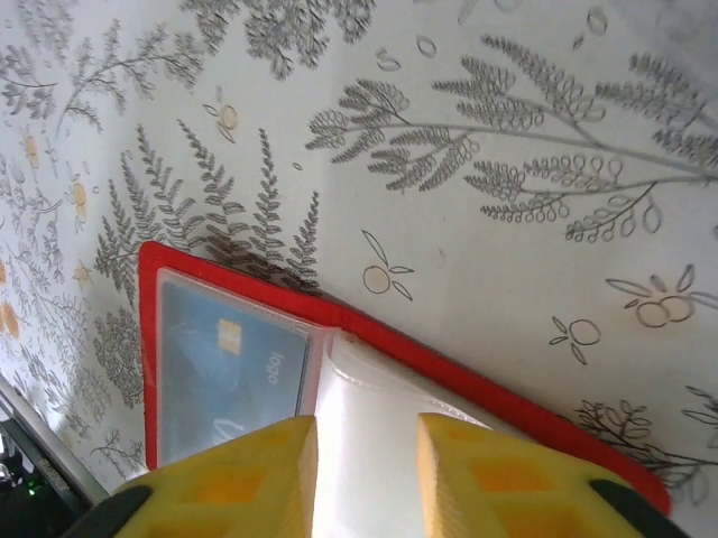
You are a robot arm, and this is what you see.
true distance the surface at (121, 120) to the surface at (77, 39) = 5 centimeters
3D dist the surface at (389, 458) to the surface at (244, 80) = 12 centimeters
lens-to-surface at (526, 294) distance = 10 centimeters
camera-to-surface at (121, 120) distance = 18 centimeters
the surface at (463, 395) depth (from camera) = 11 centimeters
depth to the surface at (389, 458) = 12 centimeters
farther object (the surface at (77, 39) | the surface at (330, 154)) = the surface at (77, 39)
